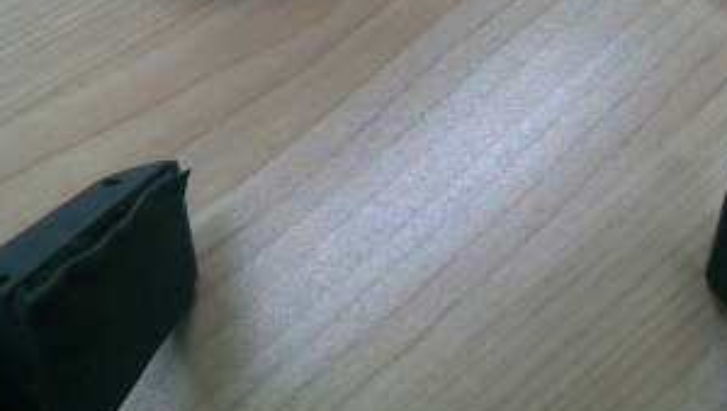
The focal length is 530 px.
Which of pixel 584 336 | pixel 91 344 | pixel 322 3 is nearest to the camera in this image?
pixel 91 344

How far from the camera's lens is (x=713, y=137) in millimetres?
101

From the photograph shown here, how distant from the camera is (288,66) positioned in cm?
11.5

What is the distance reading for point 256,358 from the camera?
0.309 ft

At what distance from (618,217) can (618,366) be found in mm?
28

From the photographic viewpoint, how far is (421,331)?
0.306 feet

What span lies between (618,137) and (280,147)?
6.9cm

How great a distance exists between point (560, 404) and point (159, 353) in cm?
6.9

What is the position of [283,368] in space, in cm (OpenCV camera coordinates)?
(-1.3, 2.8, 9.3)

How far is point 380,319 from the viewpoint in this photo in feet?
0.310

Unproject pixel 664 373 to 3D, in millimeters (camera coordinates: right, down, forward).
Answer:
(52, 29, 87)

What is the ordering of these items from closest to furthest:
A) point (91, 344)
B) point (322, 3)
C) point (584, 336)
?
1. point (91, 344)
2. point (584, 336)
3. point (322, 3)

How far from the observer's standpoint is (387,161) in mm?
105

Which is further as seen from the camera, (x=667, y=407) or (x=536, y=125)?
(x=536, y=125)

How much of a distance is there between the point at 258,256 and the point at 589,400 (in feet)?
0.209

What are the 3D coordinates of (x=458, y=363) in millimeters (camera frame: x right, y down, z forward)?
(17, 27, 91)

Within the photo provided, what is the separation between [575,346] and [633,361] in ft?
0.034

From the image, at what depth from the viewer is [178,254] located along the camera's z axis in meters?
0.084

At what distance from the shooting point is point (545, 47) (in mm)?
112

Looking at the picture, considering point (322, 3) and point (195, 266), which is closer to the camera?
point (195, 266)

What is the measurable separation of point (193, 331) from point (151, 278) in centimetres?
2.3

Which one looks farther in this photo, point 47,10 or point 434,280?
point 47,10

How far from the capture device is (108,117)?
4.49 inches
